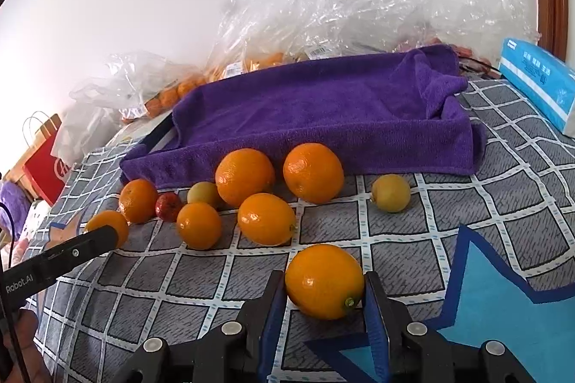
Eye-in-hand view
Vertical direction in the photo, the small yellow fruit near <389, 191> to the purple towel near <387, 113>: up.
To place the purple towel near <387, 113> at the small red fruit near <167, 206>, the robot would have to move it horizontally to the left in the image.
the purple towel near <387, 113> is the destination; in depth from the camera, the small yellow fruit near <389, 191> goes farther
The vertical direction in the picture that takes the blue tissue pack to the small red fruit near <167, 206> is down.
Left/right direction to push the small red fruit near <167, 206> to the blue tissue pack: right.
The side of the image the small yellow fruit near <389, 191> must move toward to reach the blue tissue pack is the right.
